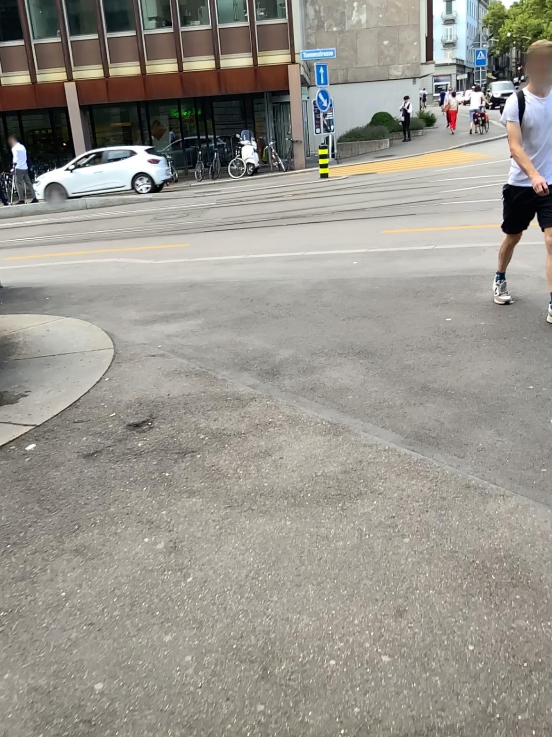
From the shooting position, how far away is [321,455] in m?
3.57

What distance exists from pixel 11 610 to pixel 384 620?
4.14ft

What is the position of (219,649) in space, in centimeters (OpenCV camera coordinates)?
(-17, 86, 228)

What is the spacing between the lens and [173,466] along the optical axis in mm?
3583

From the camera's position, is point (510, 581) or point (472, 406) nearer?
point (510, 581)

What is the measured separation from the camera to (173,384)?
472 cm

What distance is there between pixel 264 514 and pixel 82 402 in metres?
1.89

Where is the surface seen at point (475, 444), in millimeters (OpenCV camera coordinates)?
(950, 362, 3530)

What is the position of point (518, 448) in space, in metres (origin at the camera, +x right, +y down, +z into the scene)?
(1.12, 0.37, 3.44)

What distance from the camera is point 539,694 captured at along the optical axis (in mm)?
1990

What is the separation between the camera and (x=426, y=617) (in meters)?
2.34

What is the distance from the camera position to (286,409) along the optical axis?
4.18m

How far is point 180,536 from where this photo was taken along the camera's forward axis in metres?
2.94

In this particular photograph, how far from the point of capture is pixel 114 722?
201 centimetres

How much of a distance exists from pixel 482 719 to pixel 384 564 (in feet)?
2.51

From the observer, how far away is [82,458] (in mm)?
3751

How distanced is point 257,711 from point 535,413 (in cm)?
237

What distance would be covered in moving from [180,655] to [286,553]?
630mm

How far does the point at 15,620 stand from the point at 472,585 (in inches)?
60.2
